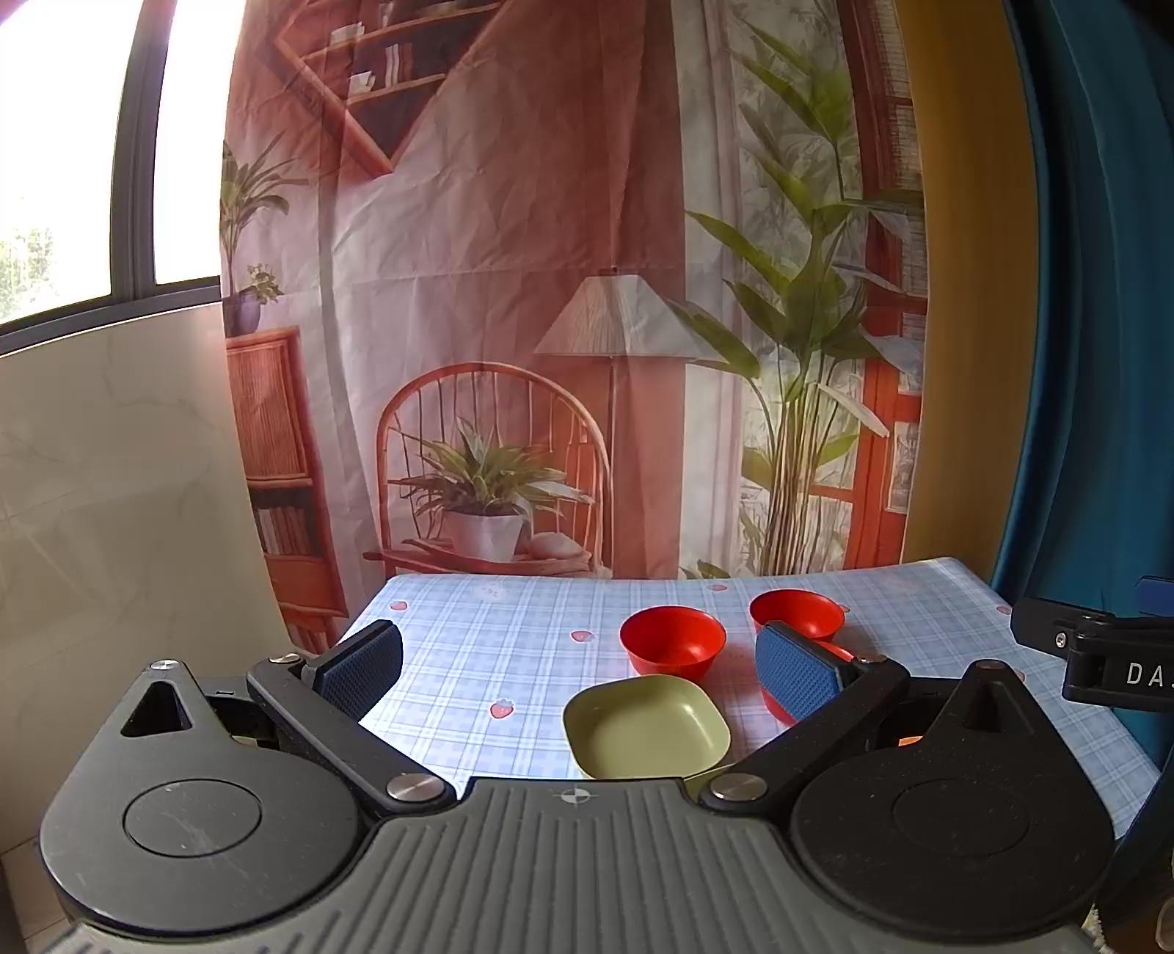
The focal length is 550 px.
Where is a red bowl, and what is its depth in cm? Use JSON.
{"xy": [674, 641], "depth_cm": 63.6}
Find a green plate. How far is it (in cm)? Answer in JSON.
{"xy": [646, 726], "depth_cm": 51.1}
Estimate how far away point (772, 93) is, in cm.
62.0
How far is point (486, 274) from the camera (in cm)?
78.8
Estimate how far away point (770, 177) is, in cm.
67.1
